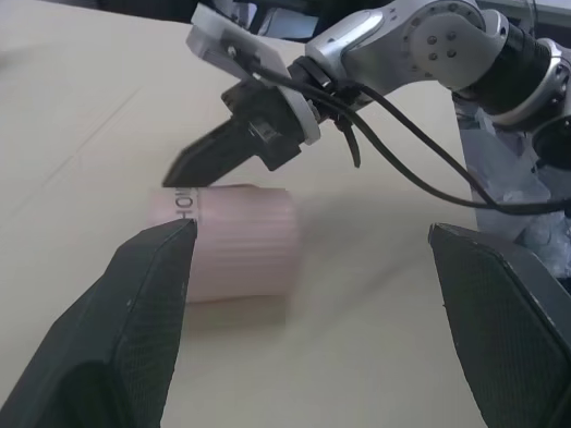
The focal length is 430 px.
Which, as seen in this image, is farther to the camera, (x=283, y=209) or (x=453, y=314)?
(x=283, y=209)

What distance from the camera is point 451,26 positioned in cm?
27.6

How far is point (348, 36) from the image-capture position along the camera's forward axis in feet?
0.981

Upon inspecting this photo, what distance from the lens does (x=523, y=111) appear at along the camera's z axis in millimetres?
312

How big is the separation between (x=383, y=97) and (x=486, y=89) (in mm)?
76

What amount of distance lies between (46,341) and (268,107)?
244mm

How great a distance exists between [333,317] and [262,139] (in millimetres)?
135

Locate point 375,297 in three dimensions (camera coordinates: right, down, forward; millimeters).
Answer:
(67, 63, 321)

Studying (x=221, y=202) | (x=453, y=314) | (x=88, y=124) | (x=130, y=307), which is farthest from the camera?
(x=88, y=124)

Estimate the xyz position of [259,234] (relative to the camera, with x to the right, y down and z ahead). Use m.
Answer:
(-0.017, 0.014, 0.284)

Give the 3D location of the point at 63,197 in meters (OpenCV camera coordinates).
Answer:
(-0.197, -0.015, 0.381)

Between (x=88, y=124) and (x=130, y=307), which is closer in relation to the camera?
(x=130, y=307)

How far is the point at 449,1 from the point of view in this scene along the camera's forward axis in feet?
0.875

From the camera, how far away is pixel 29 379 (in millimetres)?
59

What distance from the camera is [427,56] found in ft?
0.954

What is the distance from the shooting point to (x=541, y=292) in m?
0.067

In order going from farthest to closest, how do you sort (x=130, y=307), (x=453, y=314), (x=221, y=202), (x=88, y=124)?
1. (x=88, y=124)
2. (x=221, y=202)
3. (x=453, y=314)
4. (x=130, y=307)

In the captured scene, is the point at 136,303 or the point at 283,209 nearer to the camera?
the point at 136,303

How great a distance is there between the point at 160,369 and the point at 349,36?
0.279 meters

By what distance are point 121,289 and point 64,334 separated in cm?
1.0

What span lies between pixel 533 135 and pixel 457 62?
88 millimetres

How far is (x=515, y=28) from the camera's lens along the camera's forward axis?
0.295 m

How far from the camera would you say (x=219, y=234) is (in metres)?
0.276
